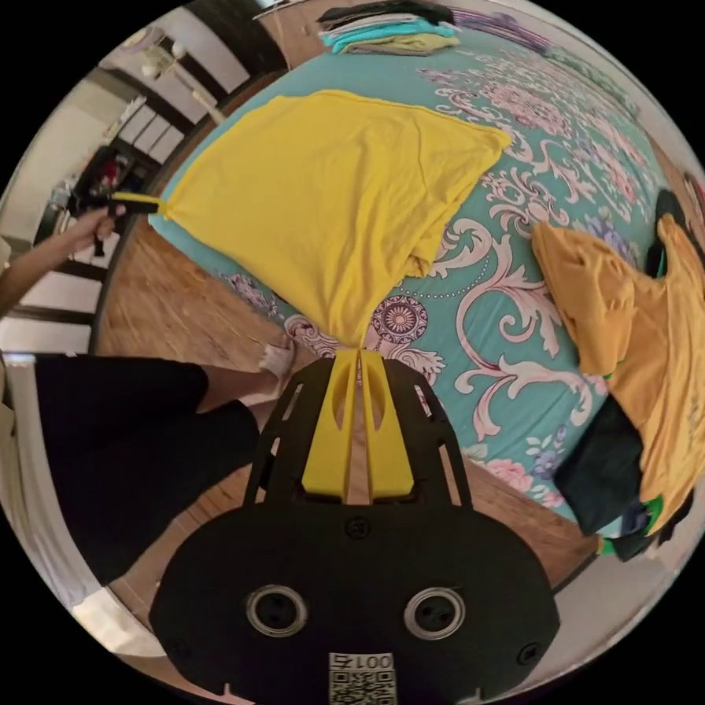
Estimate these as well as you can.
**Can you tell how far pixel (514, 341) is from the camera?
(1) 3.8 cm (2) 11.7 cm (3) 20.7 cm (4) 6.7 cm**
3

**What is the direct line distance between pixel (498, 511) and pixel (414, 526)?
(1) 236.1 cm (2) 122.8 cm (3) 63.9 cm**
2

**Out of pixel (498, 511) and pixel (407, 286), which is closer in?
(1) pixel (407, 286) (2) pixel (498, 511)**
1

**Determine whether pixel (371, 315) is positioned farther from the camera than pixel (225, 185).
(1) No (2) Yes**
1

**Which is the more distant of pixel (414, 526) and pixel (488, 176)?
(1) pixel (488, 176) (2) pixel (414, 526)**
1

